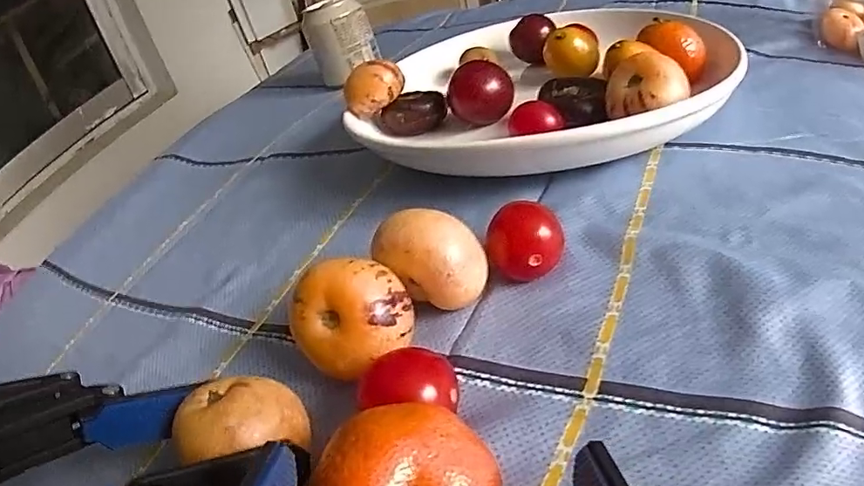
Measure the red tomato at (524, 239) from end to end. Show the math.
Real size: about 3.1 cm
Opposite edges: (524, 201), (524, 281)
Apparent size = 281 - 201 = 80 px
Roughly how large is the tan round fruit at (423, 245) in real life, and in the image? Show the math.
Real size: about 4.5 cm
Opposite edges: (393, 214), (475, 299)
Apparent size = sqrt((475 - 393)^2 + (299 - 214)^2) = 118 px
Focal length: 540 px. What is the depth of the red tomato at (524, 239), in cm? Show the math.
Distance from the camera = focal length * real size / apparent size = 540 * 3.1 / 80 = 20.9 cm
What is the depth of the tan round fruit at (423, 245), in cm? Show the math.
Distance from the camera = focal length * real size / apparent size = 540 * 4.5 / 118 = 20.6 cm
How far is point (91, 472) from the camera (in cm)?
20.5
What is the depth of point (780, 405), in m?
0.14
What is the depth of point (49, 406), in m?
0.15
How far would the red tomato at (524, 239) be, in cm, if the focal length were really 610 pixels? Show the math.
Distance from the camera = focal length * real size / apparent size = 610 * 3.1 / 80 = 23.6 cm
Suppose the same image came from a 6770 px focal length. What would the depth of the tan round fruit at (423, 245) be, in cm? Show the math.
Distance from the camera = focal length * real size / apparent size = 6770 * 4.5 / 118 = 258.2 cm
